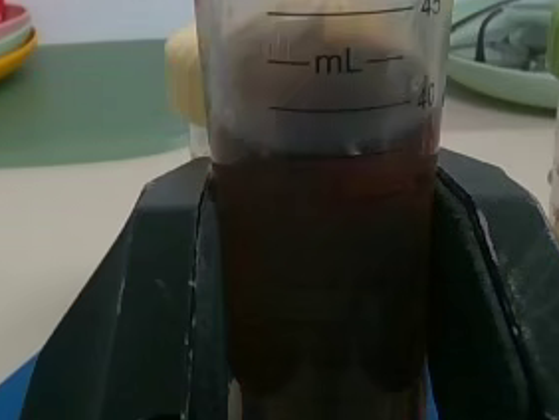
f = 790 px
Q: Report the depth value at the surface at (322, 133).
A: 3.0 inches.
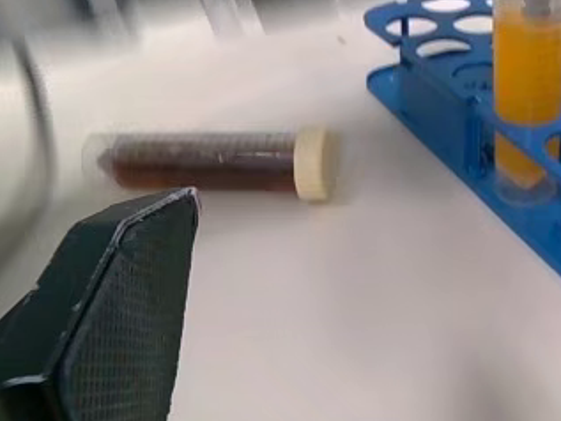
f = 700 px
Q: Report the depth value at the surface at (298, 289).
A: 11.0 inches.
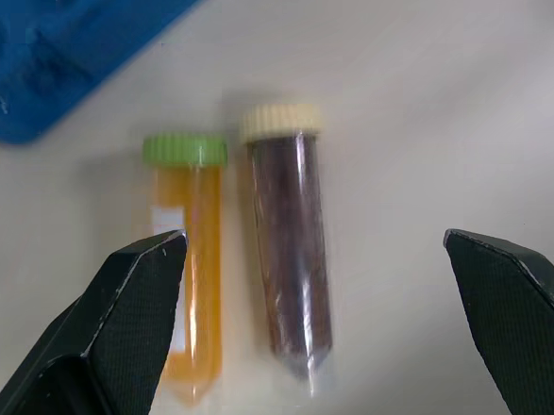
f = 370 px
Q: Report the depth value at the surface at (168, 211).
A: 6.2 inches.
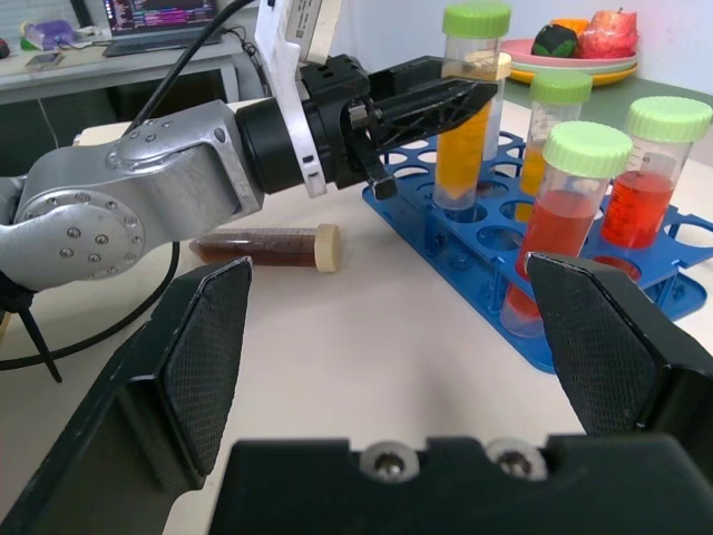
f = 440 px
Q: Report the depth value at the surface at (174, 368).
A: 2.5 inches.
